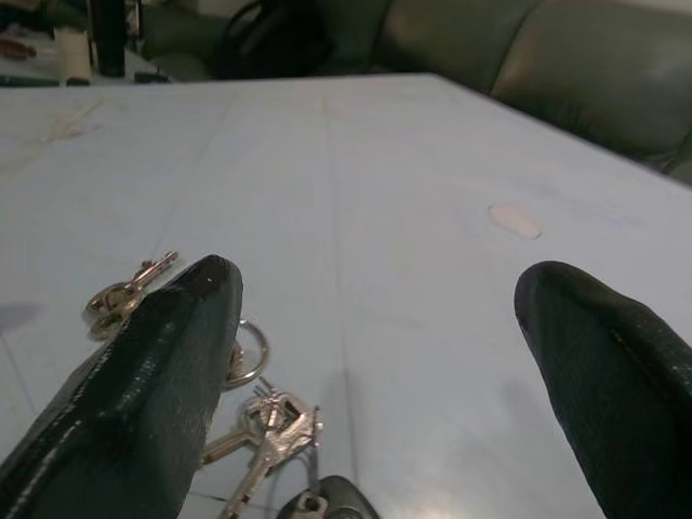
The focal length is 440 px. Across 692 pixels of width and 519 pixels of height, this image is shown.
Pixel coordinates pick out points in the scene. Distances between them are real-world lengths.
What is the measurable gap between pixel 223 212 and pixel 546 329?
9.70 inches

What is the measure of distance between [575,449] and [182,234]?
0.241 meters

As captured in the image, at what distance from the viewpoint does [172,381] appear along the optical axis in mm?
63

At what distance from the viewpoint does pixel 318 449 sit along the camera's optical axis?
171 millimetres

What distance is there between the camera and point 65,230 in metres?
0.247

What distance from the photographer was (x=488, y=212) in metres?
0.395

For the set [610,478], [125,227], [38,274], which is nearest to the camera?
[610,478]

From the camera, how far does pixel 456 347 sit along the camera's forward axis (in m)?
0.239

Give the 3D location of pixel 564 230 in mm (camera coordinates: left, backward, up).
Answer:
(-198, -398, 17)

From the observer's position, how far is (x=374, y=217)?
0.341 meters

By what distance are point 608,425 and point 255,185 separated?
0.995 ft

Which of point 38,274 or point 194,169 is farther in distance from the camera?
point 194,169

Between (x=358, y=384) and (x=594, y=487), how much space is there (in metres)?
0.136

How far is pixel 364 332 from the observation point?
234 mm

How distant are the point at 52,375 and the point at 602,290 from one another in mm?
196

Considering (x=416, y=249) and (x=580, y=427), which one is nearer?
(x=580, y=427)

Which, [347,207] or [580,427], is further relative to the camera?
[347,207]

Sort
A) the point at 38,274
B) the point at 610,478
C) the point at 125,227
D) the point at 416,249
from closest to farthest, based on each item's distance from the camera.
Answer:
the point at 610,478
the point at 38,274
the point at 125,227
the point at 416,249

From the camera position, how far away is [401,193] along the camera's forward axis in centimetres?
39.0

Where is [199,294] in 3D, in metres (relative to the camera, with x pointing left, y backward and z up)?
(0.026, -0.077, -0.008)

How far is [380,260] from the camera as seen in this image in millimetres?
294

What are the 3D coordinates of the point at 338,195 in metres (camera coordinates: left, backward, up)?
(0.006, -0.359, 0.044)

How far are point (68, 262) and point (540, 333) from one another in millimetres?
230
